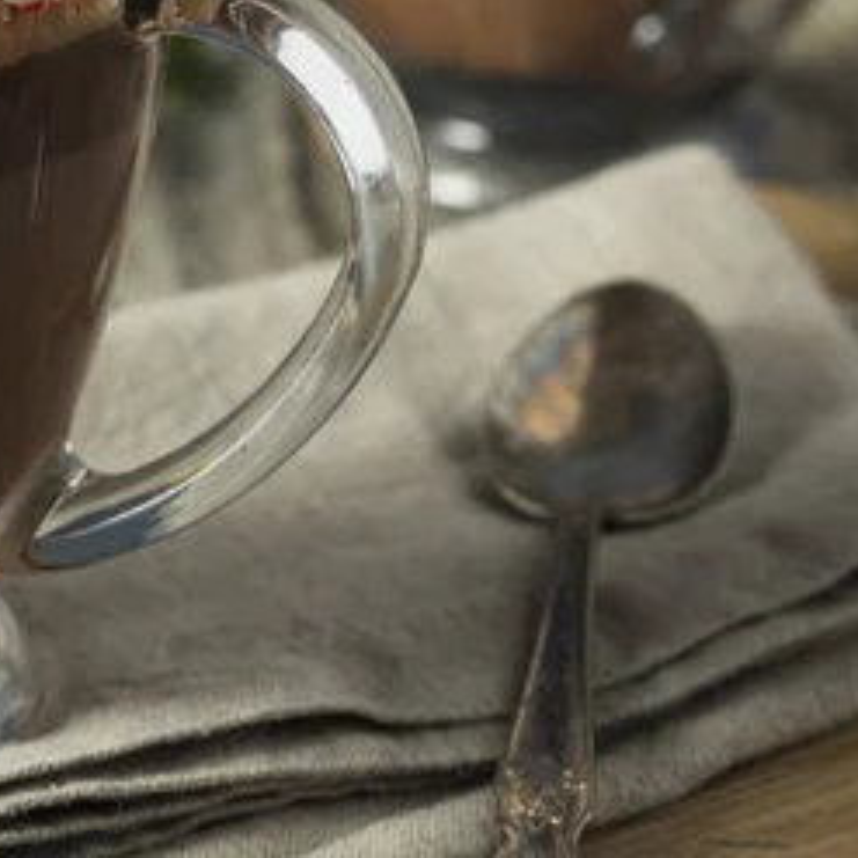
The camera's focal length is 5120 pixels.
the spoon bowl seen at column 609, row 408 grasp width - 2.7 centimetres
